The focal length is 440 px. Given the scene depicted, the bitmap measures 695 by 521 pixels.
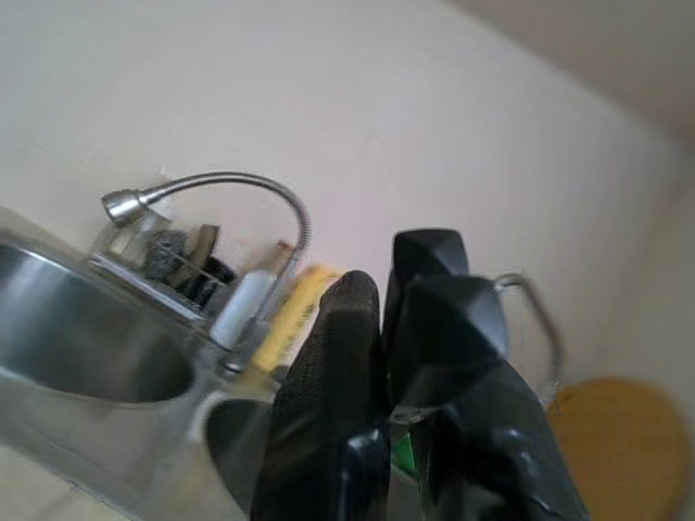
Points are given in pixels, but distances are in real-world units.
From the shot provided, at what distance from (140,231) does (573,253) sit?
77.8cm

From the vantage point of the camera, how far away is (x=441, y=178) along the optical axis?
82.5 centimetres

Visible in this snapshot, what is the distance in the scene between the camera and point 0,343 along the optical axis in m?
0.538

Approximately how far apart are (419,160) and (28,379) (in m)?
0.689

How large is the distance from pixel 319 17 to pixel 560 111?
50.7 cm

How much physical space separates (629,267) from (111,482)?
92.4cm

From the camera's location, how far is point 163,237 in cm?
67.9

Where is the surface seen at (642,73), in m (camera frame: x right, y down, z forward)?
(0.549, -0.342, 0.807)

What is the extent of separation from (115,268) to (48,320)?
0.113 metres

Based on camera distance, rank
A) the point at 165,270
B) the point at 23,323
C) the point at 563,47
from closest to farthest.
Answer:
the point at 23,323, the point at 165,270, the point at 563,47

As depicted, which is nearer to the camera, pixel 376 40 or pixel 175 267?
pixel 175 267

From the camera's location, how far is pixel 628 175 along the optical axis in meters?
0.869

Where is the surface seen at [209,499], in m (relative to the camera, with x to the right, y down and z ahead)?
(-0.088, 0.155, 0.280)

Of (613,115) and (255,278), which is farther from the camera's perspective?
(613,115)

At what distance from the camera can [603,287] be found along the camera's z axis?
0.842m

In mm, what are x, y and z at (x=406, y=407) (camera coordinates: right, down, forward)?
(9, 24, 69)

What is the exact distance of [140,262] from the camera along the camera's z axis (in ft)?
2.210

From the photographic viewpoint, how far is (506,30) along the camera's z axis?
2.802ft

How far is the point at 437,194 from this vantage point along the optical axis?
82.0 cm

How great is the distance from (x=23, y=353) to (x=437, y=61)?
827 mm

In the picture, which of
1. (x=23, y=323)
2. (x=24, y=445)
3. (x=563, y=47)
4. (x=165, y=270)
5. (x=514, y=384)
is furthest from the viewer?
(x=563, y=47)

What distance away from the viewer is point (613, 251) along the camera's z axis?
0.851m
